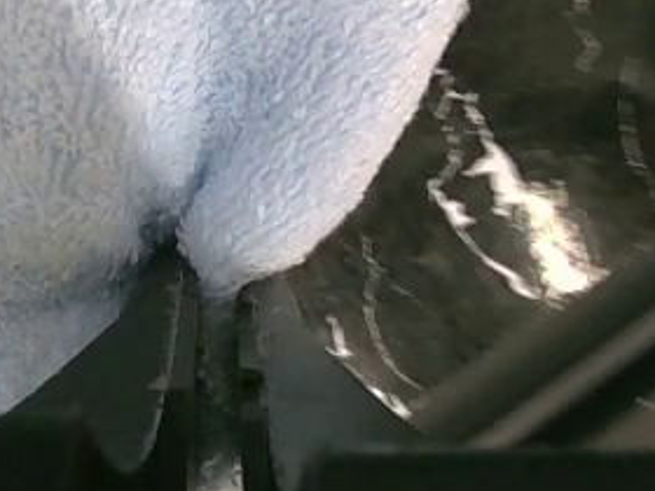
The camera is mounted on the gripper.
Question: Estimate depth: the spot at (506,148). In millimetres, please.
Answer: 196 millimetres

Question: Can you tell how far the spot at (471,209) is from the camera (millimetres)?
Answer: 199 millimetres

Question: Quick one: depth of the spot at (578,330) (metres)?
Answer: 0.229 metres

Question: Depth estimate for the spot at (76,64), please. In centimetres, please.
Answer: 10.8 centimetres

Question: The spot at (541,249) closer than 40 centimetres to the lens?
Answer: yes

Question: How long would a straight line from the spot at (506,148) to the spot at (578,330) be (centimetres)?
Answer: 5.7 centimetres

